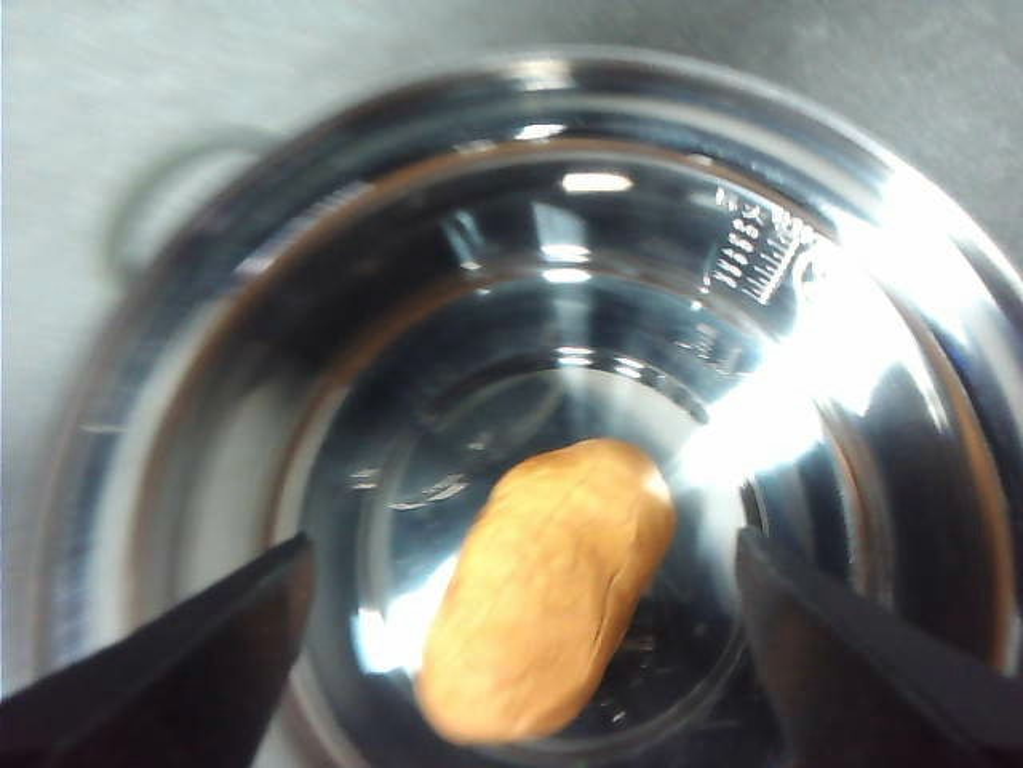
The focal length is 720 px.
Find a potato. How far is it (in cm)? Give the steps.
Position in the image: (569, 536)
Edges: (460, 552), (623, 634)
Size in pixels = √((623 − 460)² + (634 − 552)²) = 182 px
True size ≈ 4.6 cm
Depth = focal length × true size / size in pixels = 720 × 4.6 / 182 = 18.2 cm
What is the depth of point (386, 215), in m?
0.210
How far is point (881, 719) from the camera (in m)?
0.084
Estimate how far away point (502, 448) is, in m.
0.257
